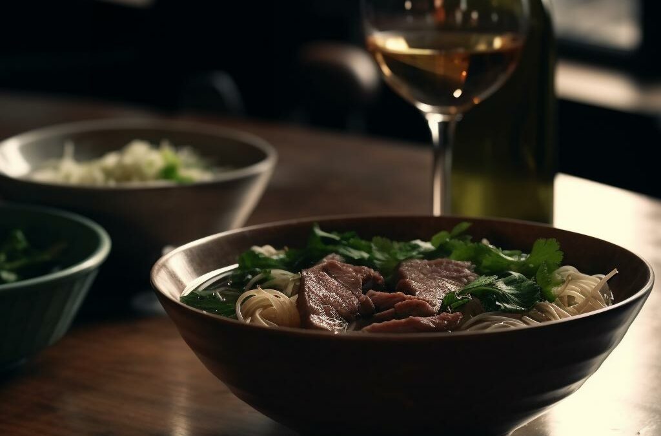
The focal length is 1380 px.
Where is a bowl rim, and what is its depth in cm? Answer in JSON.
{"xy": [387, 336], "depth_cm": 52.8}
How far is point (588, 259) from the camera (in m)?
0.669
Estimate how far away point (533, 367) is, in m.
0.544
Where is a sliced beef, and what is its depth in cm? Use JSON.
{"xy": [417, 323], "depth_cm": 57.0}
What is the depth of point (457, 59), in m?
0.789
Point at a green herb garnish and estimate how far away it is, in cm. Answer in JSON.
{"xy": [498, 294], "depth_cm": 60.2}
